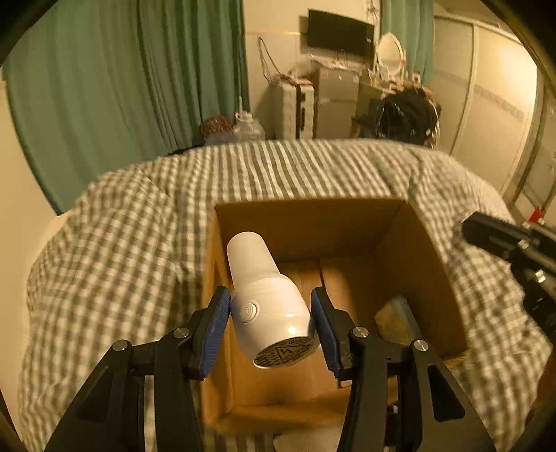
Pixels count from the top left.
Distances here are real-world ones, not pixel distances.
Going straight from the spot at pixel (299, 254) to the spot at pixel (208, 142) covers 1.636 m.
From the lens, the spot at pixel (208, 142) is about 1.584 m away.
The distance separating the spot at pixel (213, 172) and the spot at pixel (354, 100) is roughly 1.771 m.
From the viewpoint of this photo, the spot at pixel (121, 149) is 0.958 m away.
In camera coordinates, the spot at pixel (262, 155) has a depth of 0.404 m.
Between the spot at pixel (354, 100) and the spot at pixel (299, 254), the object deeper in the scene is the spot at pixel (354, 100).
